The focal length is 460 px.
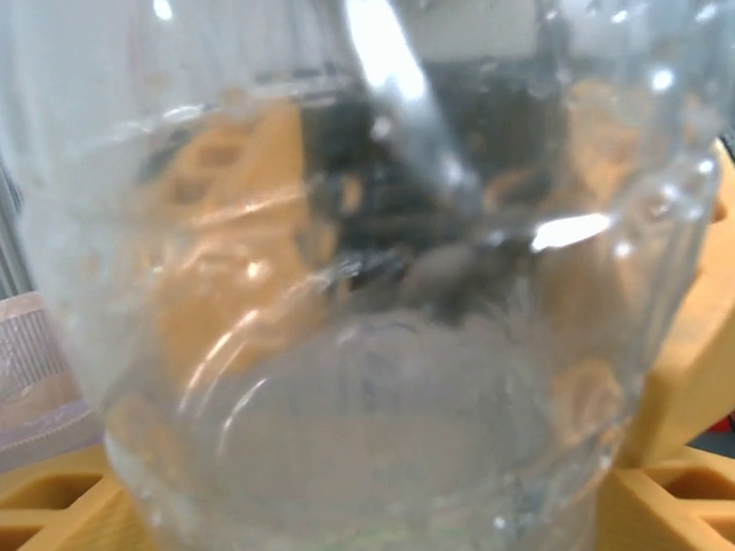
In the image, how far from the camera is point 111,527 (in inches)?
2.53

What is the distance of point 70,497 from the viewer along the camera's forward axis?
0.072 metres

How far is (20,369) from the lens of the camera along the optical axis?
49.5 centimetres

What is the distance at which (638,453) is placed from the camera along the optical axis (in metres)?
0.064

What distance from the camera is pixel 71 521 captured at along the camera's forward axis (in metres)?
0.058

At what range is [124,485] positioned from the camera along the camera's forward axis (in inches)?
2.68

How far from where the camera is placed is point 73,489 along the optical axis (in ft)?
0.236

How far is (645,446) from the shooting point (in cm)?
6.3

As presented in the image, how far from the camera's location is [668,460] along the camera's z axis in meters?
0.070
